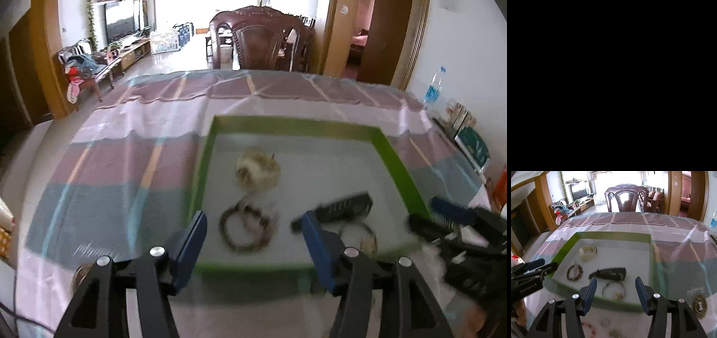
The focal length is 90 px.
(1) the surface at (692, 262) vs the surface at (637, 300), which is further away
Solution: The surface at (692, 262)
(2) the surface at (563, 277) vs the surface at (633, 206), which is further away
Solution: The surface at (633, 206)
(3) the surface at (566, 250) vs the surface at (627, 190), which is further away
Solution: The surface at (627, 190)
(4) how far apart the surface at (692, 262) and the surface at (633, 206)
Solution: About 78.3 centimeters
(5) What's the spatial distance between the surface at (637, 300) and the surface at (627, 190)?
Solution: About 92.6 centimeters
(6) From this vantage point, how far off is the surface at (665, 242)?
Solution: About 31.9 centimeters
